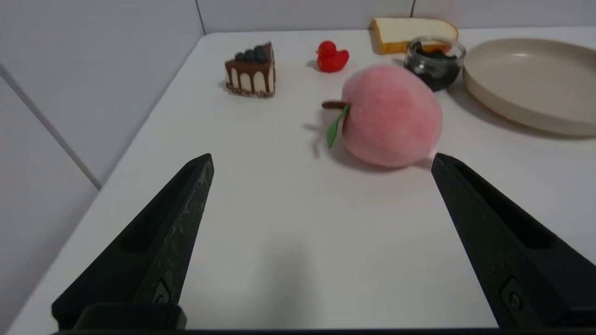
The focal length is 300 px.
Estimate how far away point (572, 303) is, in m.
0.062
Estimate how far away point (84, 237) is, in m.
0.291
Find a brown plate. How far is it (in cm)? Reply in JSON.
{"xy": [511, 110], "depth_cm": 35.0}
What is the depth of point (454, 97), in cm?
40.9
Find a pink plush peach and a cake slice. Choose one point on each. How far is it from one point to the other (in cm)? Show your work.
Pink plush peach: pixel (389, 117), depth ≈ 28.4 cm
Cake slice: pixel (250, 69), depth ≈ 40.9 cm
Offset in the image plane ≈ 17.3 cm
Depth offset = 40.9 - 28.4 = 12.5 cm
Straight-line distance = sqrt(offset in the image plane^2 + depth offset^2) = sqrt(17.3^2 + 12.5^2) = 21.3 cm
